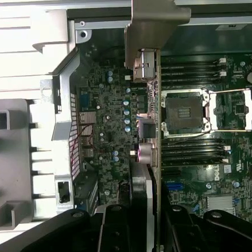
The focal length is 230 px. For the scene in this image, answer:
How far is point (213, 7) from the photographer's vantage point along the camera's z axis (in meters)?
0.205

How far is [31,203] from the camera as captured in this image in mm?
380

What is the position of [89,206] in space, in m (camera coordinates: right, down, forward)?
(-0.043, 0.095, 0.268)

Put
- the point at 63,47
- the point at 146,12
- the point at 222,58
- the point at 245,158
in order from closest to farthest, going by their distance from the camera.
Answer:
the point at 146,12 < the point at 63,47 < the point at 222,58 < the point at 245,158

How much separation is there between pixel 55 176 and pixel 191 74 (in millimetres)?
255

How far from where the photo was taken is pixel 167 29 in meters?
0.100

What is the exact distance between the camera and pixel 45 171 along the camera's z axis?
1.256 ft

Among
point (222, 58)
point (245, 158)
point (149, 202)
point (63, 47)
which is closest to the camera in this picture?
point (149, 202)

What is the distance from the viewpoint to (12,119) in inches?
13.45

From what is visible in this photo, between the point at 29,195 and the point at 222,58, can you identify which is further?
the point at 29,195

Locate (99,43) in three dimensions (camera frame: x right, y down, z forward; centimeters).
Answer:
(-3.3, -10.2, 27.9)

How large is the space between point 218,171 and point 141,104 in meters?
0.166

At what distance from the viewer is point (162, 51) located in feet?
1.116

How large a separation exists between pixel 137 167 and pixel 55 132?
0.356 ft

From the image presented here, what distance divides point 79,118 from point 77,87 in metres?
0.044

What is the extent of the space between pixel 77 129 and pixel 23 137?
4.46 inches

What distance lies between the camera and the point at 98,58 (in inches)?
13.39

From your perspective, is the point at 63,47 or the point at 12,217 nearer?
the point at 63,47

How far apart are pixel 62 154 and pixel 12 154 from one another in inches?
8.25

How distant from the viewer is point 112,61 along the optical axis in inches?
13.91

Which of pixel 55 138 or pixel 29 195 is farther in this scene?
pixel 29 195

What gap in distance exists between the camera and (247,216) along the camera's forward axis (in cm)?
36.6

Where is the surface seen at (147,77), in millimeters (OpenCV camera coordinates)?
(12, -27, 123)
